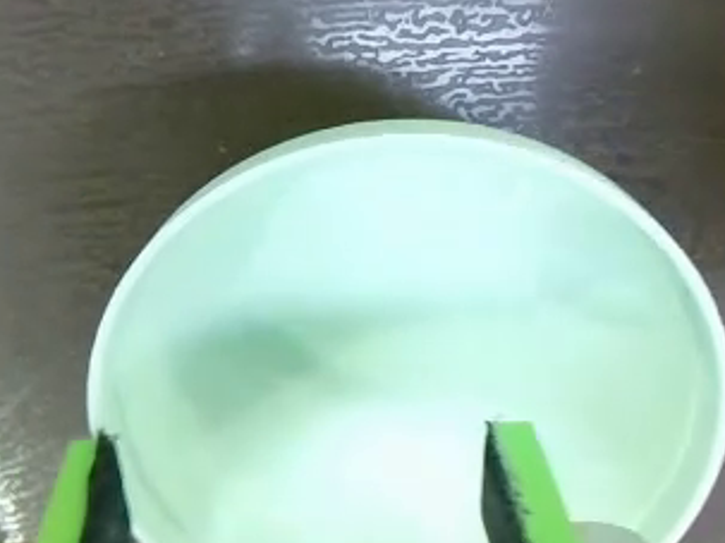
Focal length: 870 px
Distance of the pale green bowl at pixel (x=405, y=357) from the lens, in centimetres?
18.0 cm
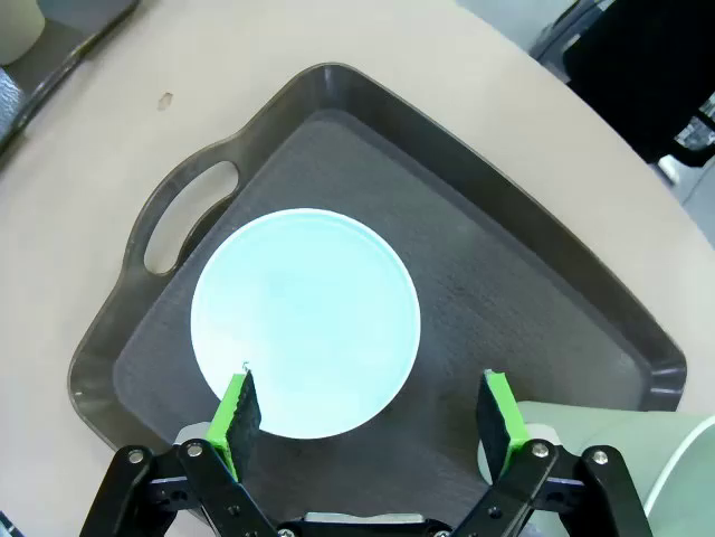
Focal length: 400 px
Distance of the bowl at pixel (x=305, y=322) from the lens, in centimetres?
19.3 cm
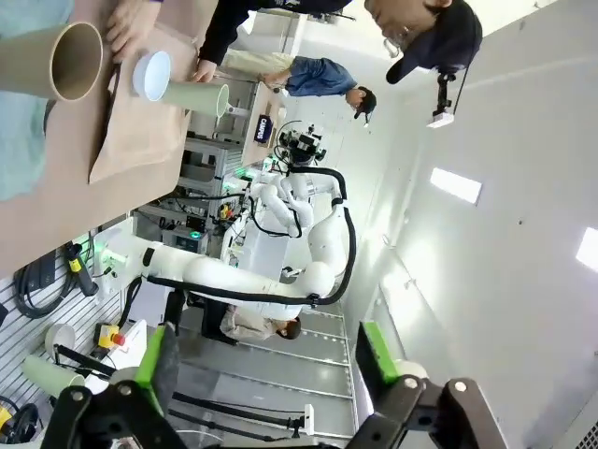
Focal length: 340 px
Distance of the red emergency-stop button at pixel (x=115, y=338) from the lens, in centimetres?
98.5 cm
